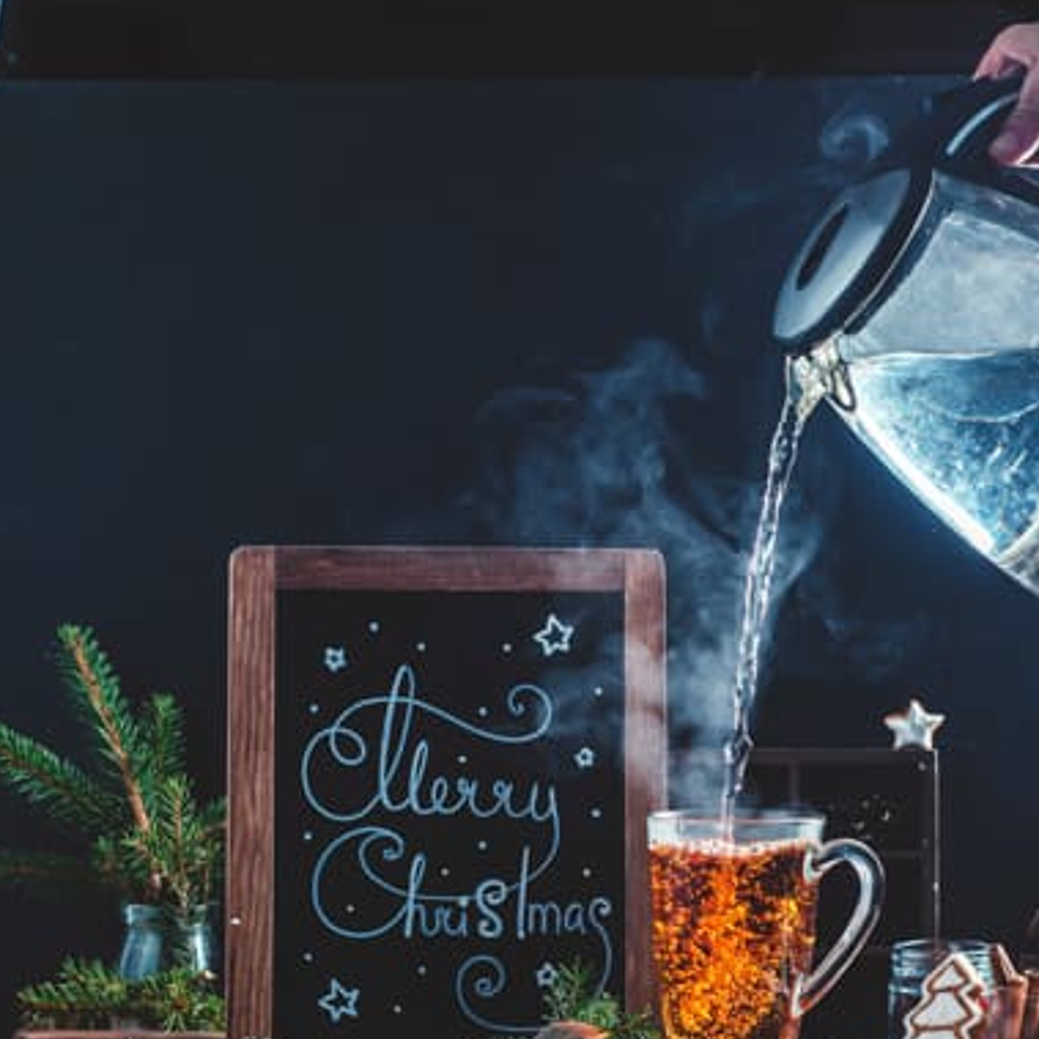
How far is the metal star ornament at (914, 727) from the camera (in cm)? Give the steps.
Opposite edges: (883, 720), (945, 720)
Physical size ≈ 5.4 cm
Size in the image = 945 - 883 = 62 px
Focal length ≈ 1730 px
Depth = focal length × physical size / size in the image = 1730 × 5.4 / 62 = 150.7 cm
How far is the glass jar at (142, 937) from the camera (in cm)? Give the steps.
Opposite edges: (146, 904), (140, 980)
Physical size ≈ 5.7 cm
Size in the image = √((146 - 140)² + (980 - 904)²) = 76 px
Depth = focal length × physical size / size in the image = 1730 × 5.7 / 76 = 129.8 cm
